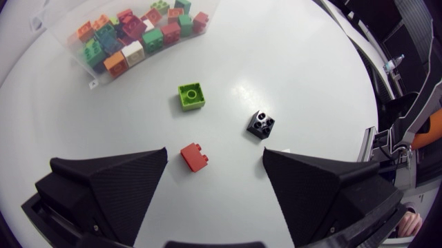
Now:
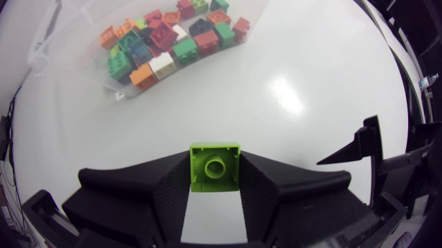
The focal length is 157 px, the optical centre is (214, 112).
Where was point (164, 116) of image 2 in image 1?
[134, 99]
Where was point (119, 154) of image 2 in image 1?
[92, 141]
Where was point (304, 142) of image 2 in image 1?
[268, 113]
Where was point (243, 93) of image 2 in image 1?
[205, 74]
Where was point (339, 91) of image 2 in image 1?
[296, 71]
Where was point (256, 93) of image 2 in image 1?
[217, 74]
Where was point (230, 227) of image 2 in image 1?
[210, 206]
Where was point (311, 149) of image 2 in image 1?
[276, 119]
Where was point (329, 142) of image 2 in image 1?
[294, 113]
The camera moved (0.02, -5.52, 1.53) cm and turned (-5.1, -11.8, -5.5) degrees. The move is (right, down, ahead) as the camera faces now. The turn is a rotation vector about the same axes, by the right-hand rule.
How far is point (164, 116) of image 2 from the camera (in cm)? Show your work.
Same point in image 1: (134, 99)
Lens distortion: too large to triangulate
Depth ≈ 21.8 cm
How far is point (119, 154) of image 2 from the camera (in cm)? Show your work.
Same point in image 1: (92, 141)
Lens distortion: too large to triangulate
Depth ≈ 20.1 cm
